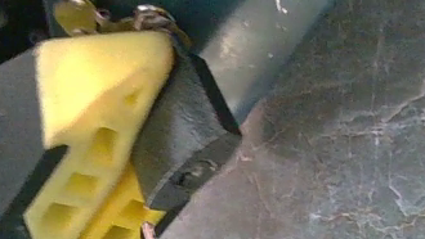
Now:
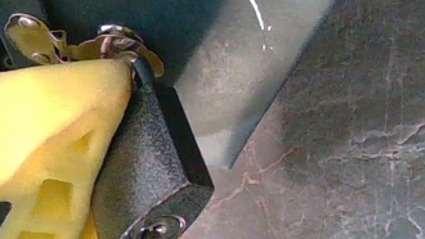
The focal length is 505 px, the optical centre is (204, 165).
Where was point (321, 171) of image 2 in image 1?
[311, 148]
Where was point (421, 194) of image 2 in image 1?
[401, 165]
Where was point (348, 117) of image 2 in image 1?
[338, 99]
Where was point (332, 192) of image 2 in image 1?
[322, 166]
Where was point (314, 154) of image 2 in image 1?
[306, 133]
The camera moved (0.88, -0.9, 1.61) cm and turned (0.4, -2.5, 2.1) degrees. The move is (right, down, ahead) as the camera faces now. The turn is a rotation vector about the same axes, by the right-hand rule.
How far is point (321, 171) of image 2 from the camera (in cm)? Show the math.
Match in image 1: (311, 148)
Lens distortion: small
Corrected for the turn = (311, 148) rotated by (-0.4, 2.5, -2.1) degrees = (334, 147)
Shift in y = 147 - 171 = -24 px
Pixels from centre = 147 - 165 = -18 px
Depth = (focal length * move down - pixels from centre * move ahead) / shift = (505 * (-0.9) - (-18) * 1.61) / (-24) = (-454.5 - (-28.98)) / (-24) = -425.52 / (-24) = 17.7 cm
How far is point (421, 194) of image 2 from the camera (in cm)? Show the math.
Match in image 1: (401, 165)
Lens distortion: small
Corrected for the turn = (401, 165) rotated by (-0.4, 2.5, -2.1) degrees = (427, 161)
Shift in y = 161 - 194 = -33 px
Pixels from centre = 161 - 165 = -4 px
Depth = (focal length * move down - pixels from centre * move ahead) / shift = (505 * (-0.9) - (-4) * 1.61) / (-33) = (-454.5 - (-6.44)) / (-33) = -448.06 / (-33) = 13.6 cm
